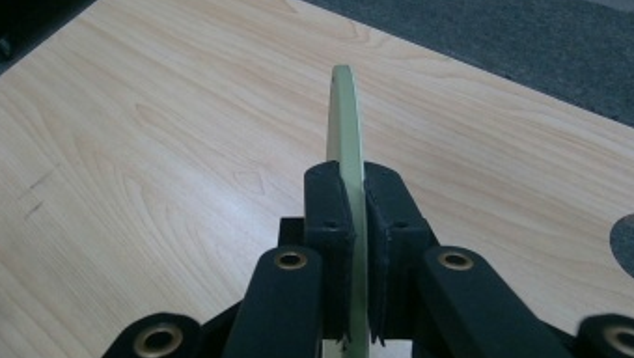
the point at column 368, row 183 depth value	0.097 m
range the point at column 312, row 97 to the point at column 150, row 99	0.146 m
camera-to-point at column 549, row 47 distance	1.064 m
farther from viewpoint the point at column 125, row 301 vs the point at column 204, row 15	the point at column 204, row 15
